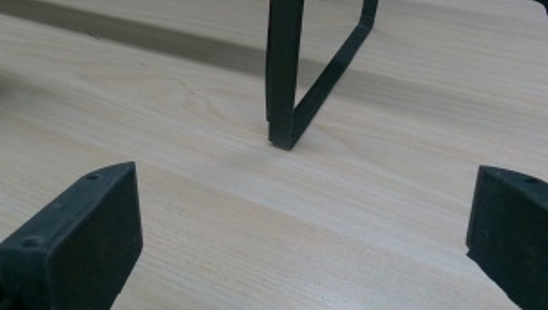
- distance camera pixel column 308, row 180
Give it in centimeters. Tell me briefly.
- The distance between the lens and pixel column 308, row 180 is 8.7 centimeters.
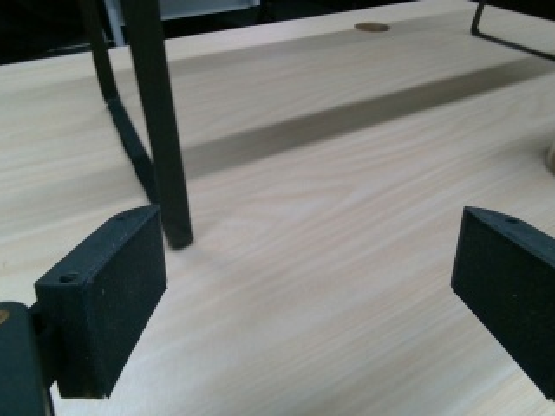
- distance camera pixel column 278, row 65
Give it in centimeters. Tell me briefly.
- The distance between the lens and pixel column 278, row 65 is 34.2 centimeters.
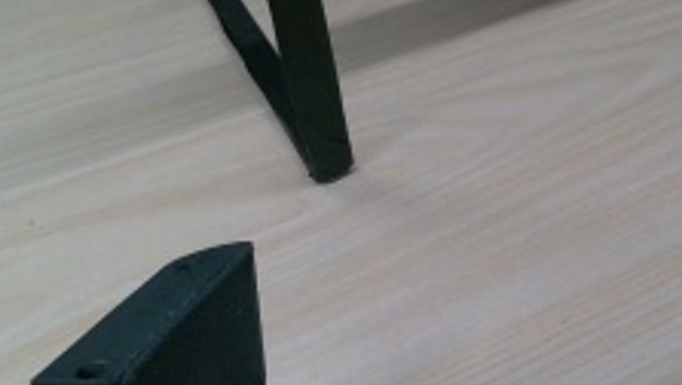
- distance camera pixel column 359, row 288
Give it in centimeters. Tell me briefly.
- The distance between the lens and pixel column 359, row 288 is 13.5 centimeters.
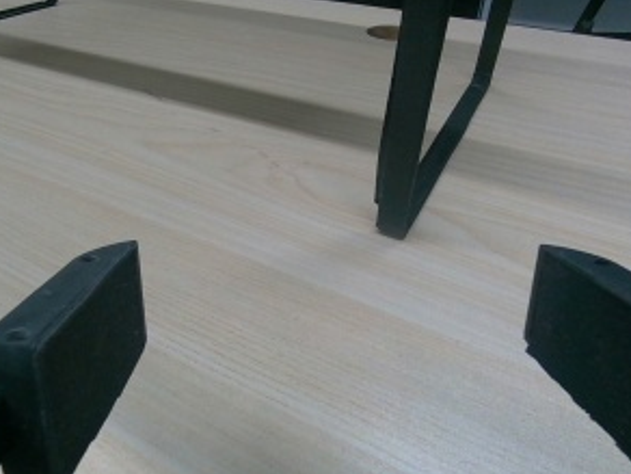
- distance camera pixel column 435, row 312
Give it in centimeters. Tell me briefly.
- The distance between the lens and pixel column 435, row 312 is 7.9 centimeters.
